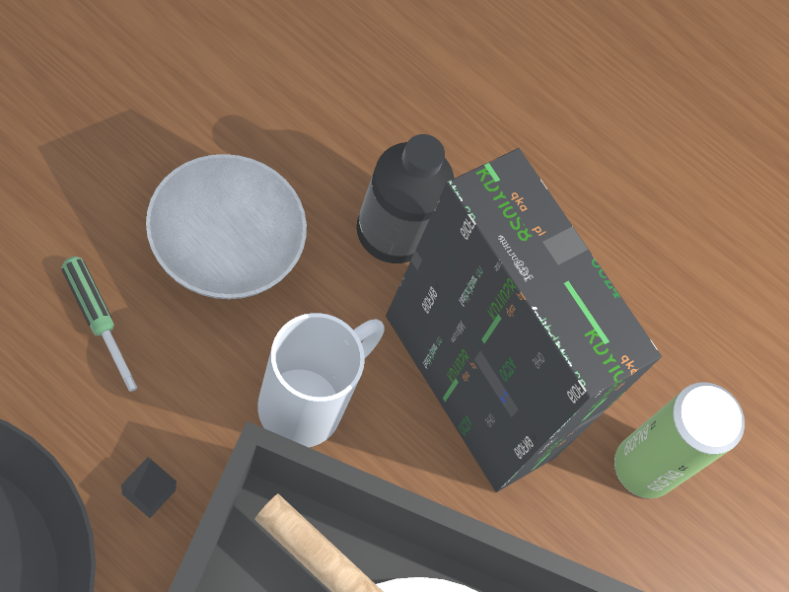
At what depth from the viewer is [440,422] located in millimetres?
1012

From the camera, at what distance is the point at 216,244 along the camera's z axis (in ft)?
3.390

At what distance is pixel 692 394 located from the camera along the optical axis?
35.87 inches

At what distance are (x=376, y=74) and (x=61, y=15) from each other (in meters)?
0.273

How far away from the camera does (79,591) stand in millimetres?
882

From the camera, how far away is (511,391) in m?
0.887

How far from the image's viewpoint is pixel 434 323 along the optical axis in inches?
37.56

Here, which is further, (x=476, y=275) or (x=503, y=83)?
(x=503, y=83)

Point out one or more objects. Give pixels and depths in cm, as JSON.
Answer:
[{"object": "bowl", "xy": [226, 226], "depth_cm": 104.1}, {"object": "bottle", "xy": [402, 197], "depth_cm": 97.1}]

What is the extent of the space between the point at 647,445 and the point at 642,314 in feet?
0.530

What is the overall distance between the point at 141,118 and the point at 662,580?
0.561m

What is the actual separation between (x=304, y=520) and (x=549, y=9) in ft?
1.799

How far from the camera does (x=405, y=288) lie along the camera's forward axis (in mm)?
974

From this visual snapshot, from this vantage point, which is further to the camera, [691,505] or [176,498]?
[691,505]

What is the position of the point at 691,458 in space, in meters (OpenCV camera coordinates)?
(0.211, 0.115, 0.915)

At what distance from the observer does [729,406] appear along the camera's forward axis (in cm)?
91.3

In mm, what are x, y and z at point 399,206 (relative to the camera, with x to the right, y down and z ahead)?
(4, -68, 974)

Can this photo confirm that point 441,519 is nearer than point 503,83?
Yes
